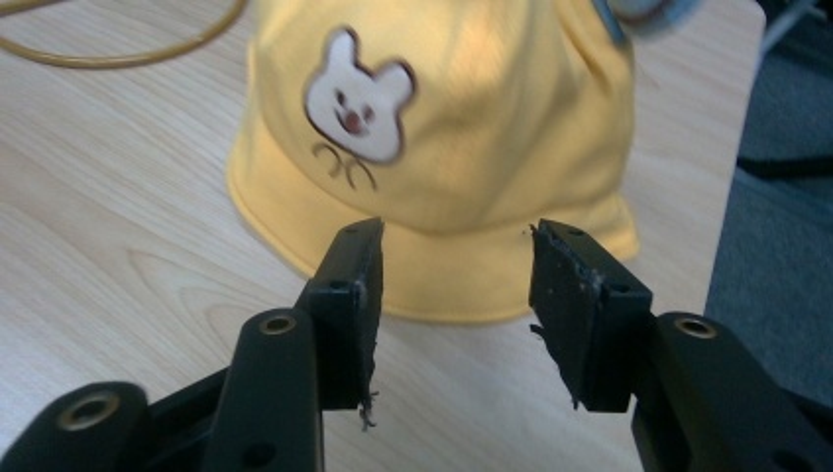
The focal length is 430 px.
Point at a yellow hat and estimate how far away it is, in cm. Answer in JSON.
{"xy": [439, 120], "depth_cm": 13.5}
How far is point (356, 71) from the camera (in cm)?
13.8
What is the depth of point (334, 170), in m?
0.164
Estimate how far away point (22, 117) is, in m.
0.215
